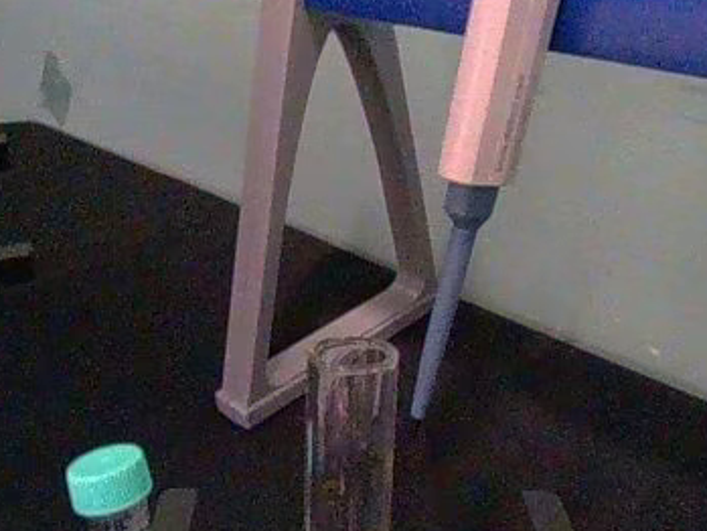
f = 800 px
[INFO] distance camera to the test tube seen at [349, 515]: 15.8 centimetres
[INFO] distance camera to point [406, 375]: 45.2 centimetres
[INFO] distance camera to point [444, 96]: 46.5 centimetres
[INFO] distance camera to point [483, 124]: 26.0 centimetres
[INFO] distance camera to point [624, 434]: 40.1 centimetres
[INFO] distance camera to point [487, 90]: 25.6 centimetres
